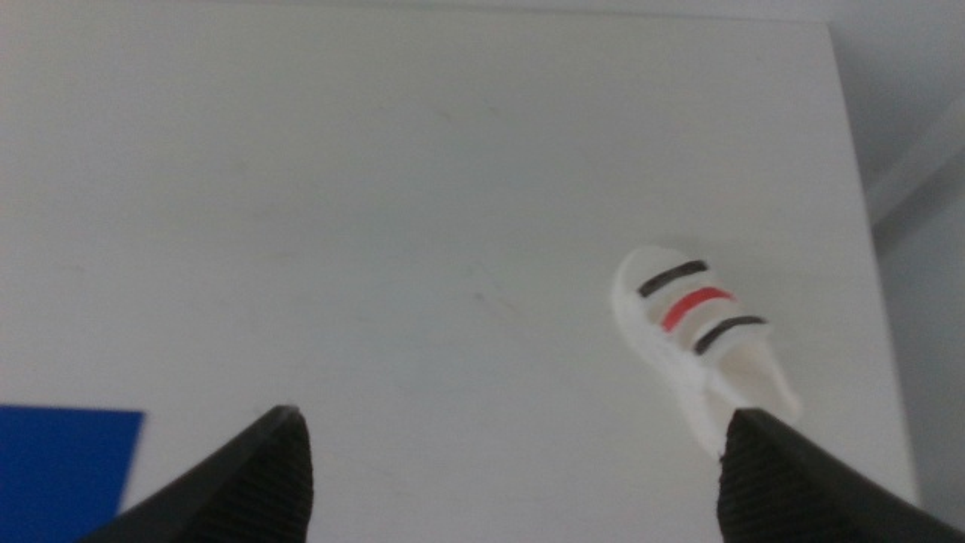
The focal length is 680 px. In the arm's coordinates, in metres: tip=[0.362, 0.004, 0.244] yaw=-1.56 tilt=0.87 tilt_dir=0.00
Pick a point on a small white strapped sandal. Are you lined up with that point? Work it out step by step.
Small white strapped sandal: at (704, 335)
Where the gripper would land if lowered straight down: below the picture
Offset right in the picture ≈ 0.105 m
Offset up in the picture ≈ 0.111 m
Picture right, in the arm's axes = (cos(yaw), sin(yaw)) = (cos(-1.56), sin(-1.56)) = (0.011, -1.000)
Picture up, in the arm's axes = (-sin(yaw), cos(yaw)) = (1.000, 0.011)
Move = offset right × picture right + offset up × picture up = 0.105 × (0.011, -1.000) + 0.111 × (1.000, 0.011) = (0.112, -0.104) m
Target = tip + move = (0.362, 0.004) + (0.112, -0.104) = (0.474, -0.100) m
Distance to move = √(0.112² + (-0.104)²) = 0.153 m
Lined up (within 0.02 m)? 0.153 ≥ 0.02, so no
